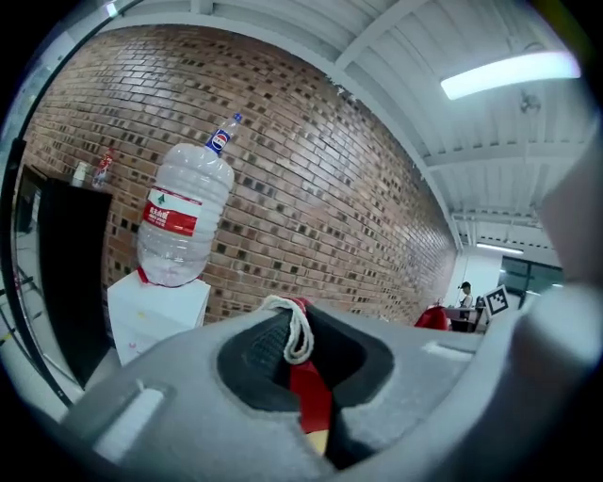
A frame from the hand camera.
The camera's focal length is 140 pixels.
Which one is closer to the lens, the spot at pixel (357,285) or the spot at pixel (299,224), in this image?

Going with the spot at pixel (299,224).

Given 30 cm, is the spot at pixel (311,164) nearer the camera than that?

No

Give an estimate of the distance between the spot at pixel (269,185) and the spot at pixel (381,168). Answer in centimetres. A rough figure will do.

About 96 cm, straight-line.

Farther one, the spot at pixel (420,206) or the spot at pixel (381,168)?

Farther: the spot at pixel (420,206)

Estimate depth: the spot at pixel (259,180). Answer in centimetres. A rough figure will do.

I'd say 70 cm.

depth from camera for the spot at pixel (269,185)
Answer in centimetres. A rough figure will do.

73 cm from the camera.

